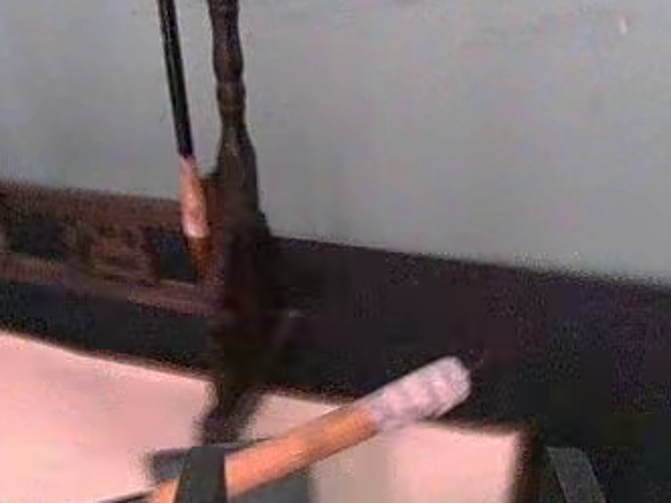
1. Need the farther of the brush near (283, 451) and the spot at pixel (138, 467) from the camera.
The spot at pixel (138, 467) sits farther back.
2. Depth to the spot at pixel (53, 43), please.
Roughly 54.5 centimetres from the viewpoint.
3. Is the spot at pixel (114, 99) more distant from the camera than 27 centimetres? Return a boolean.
True
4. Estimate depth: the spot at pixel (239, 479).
The depth is 25.9 centimetres.
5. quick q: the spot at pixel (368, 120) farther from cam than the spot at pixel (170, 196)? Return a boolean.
False
